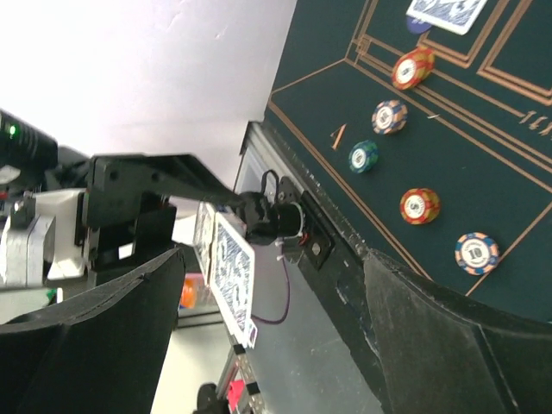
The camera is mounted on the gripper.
Pulling the card at (454, 16) to centre it in the picture: is the leading edge its right or left side?
Answer:
Left
If you flipped this picture across its vertical axis, on which side of the card at (454, 16) would the teal chip at (363, 155) be: left or right?
Answer:
Right
